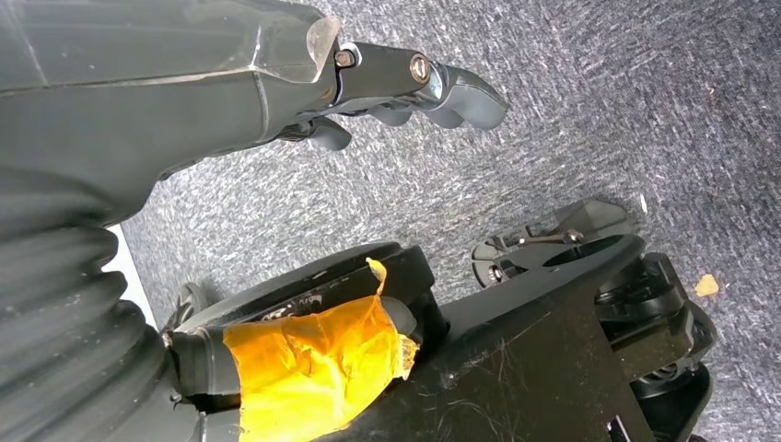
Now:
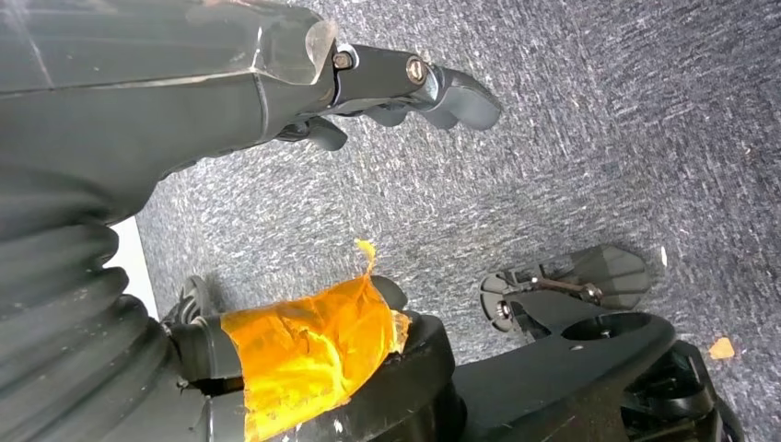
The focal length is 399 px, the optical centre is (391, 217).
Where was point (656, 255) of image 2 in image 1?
[636, 204]
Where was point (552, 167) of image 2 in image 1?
[528, 130]
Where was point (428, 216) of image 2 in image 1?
[413, 194]
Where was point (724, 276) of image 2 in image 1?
[702, 215]
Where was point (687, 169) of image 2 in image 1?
[657, 116]
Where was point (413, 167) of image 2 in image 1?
[394, 147]
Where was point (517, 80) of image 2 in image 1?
[485, 49]
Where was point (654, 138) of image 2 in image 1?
[622, 90]
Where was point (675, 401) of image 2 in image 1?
[648, 302]
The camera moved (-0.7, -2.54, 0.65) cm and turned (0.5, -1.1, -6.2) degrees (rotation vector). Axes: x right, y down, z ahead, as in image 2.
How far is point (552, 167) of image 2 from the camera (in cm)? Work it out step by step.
Match in image 1: (528, 130)
Lens distortion: small
With the camera's turn undone = (528, 130) rotated by (-0.5, 1.1, 6.2) degrees = (545, 149)
Parallax in y = 149 - 167 = -18 px
Pixels from centre = 149 - 217 = -68 px
Depth = (focal length · move down - pixels from centre · move ahead) / parallax = (399 · (-2.54) - (-68) · 0.65) / (-18) = (-1013.46 - (-44.2)) / (-18) = -969.26 / (-18) = 53.8 cm
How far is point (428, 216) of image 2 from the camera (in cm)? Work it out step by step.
Match in image 1: (413, 194)
Lens distortion: small
With the camera's turn undone = (413, 194) rotated by (-0.5, 1.1, 6.2) degrees = (423, 200)
Parallax in y = 200 - 216 = -16 px
Pixels from centre = 200 - 217 = -17 px
Depth = (focal length · move down - pixels from centre · move ahead) / parallax = (399 · (-2.54) - (-17) · 0.65) / (-16) = (-1013.46 - (-11.05)) / (-16) = -1002.41 / (-16) = 62.7 cm
